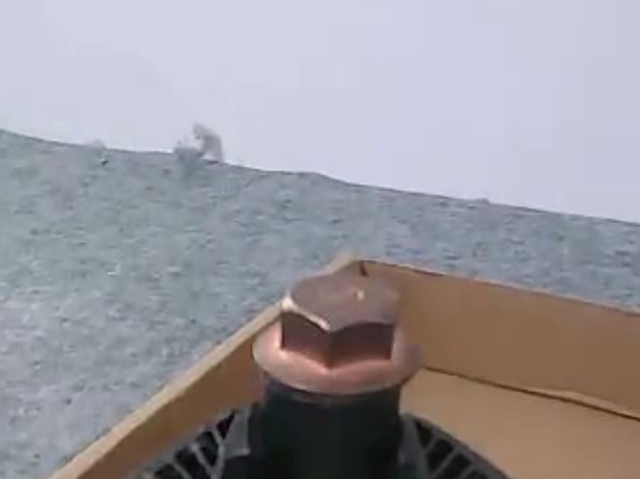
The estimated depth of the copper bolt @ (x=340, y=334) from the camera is 10 cm.
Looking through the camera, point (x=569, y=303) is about 27 cm away.
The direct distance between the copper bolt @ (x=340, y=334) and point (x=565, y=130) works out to 35 cm.
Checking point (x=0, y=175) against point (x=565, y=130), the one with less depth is point (x=565, y=130).
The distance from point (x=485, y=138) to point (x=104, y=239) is 20 cm.
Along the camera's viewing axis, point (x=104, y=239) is 46 cm out.
